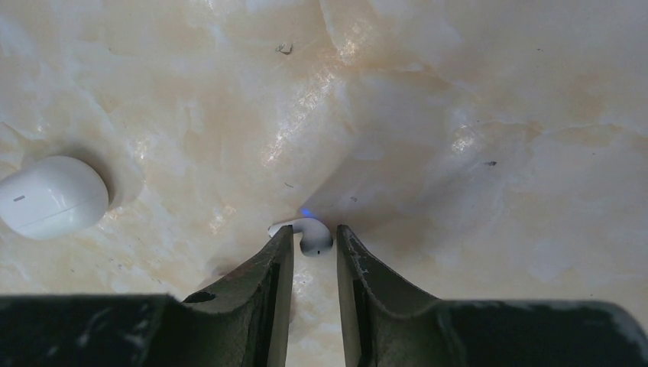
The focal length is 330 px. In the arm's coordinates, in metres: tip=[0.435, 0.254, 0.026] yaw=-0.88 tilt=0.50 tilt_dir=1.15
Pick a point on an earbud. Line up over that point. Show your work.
Earbud: at (315, 244)
Where the gripper would land: (316, 230)
Offset right in the picture ≈ 0.000 m
Offset up in the picture ≈ -0.008 m
Picture right, in the arm's axes = (cos(yaw), sin(yaw)) = (cos(-0.88), sin(-0.88)) = (0.637, -0.771)
Picture up, in the arm's axes = (-sin(yaw), cos(yaw)) = (0.771, 0.637)
Move = offset right × picture right + offset up × picture up = 0.000 × (0.637, -0.771) + (-0.008) × (0.771, 0.637) = (-0.006, -0.005) m
Goal = tip + move = (0.435, 0.254) + (-0.006, -0.005) = (0.429, 0.249) m
Distance to move = √((-0.006)² + (-0.005)²) = 0.008 m
Lined up already (within 0.02 m)? 0.008 < 0.02, so yes
